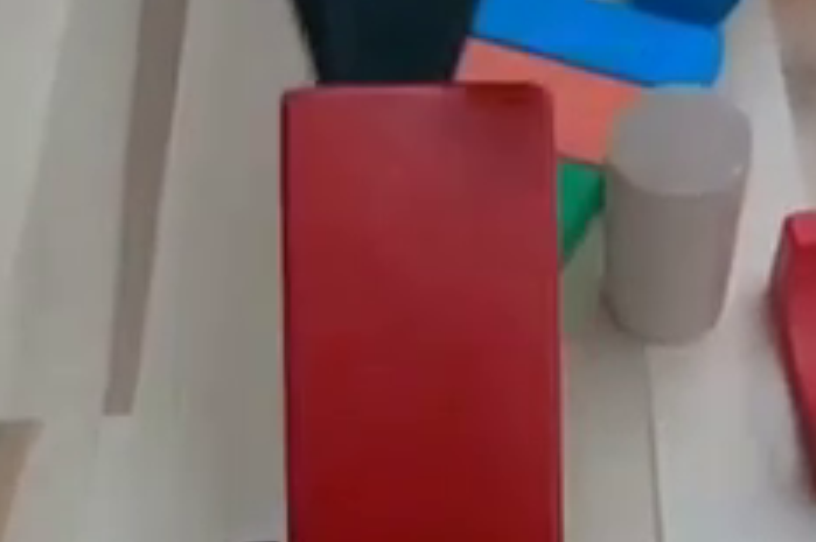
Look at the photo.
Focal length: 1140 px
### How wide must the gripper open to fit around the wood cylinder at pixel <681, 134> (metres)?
0.028 metres

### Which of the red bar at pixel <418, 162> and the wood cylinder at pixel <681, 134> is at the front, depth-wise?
The red bar

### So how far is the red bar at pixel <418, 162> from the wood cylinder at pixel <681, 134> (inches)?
6.2 inches

